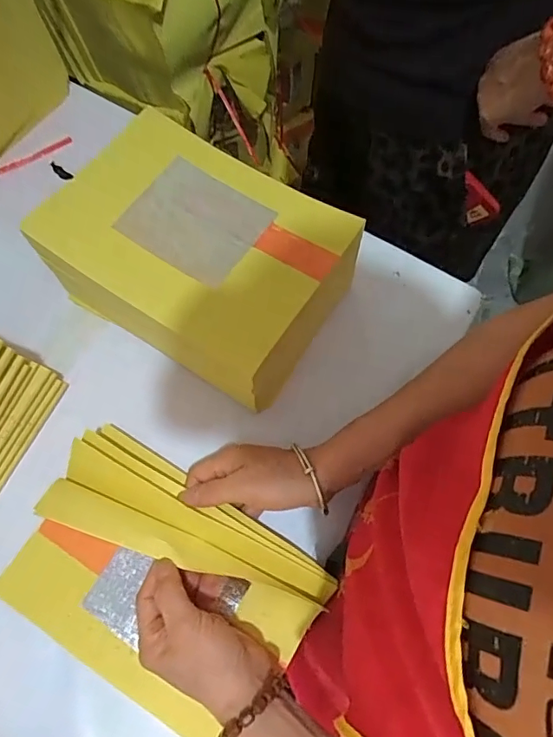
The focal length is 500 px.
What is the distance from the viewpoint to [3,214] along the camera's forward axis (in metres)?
0.583

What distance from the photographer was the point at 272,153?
3.678 ft

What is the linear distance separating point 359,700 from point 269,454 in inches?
6.75

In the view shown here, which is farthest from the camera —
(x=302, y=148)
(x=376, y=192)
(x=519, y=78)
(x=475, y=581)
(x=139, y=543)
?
(x=302, y=148)

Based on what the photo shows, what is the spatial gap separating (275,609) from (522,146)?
0.570 m

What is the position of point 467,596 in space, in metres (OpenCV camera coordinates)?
(0.063, 0.075, 0.165)

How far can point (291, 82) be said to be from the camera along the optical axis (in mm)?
1114

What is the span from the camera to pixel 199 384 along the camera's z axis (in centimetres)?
43.6

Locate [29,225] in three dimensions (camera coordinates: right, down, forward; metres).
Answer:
(-0.197, -0.114, 0.398)

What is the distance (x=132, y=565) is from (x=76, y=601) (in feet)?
0.159

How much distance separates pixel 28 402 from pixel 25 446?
44mm

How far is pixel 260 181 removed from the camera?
428 mm

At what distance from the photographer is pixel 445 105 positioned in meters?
0.550

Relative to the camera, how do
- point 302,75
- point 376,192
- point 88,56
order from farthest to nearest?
point 302,75 > point 88,56 > point 376,192

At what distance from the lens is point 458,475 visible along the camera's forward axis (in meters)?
0.223

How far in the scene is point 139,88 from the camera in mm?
731

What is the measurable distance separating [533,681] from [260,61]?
0.913 metres

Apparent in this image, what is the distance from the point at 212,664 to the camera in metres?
0.321

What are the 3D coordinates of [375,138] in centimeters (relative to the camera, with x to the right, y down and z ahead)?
(11.9, -27.6, 60.0)

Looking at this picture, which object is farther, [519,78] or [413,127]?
[413,127]

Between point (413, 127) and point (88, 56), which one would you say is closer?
point (413, 127)

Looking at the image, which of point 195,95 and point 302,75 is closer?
point 195,95

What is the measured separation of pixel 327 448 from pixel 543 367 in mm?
196
